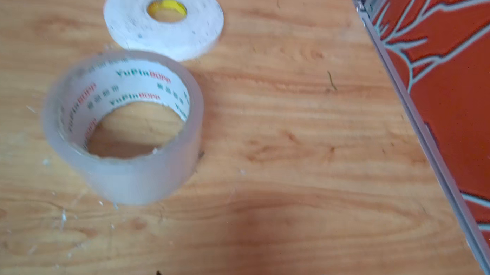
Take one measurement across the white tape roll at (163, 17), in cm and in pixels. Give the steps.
Physical span ≈ 12.5 cm
Opposite edges: (105, 3), (221, 30)
Span in pixels = sqrt((221 - 105)^2 + (30 - 3)^2) = 119 px
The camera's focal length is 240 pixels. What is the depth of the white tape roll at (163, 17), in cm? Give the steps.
Depth = focal length * physical span / span in pixels = 240 * 12.5 / 119 = 25.2 cm
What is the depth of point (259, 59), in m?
0.263
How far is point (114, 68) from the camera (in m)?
0.170
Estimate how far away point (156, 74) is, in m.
0.179
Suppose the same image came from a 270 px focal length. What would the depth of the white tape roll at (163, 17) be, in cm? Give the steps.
Depth = focal length * physical span / span in pixels = 270 * 12.5 / 119 = 28.4 cm
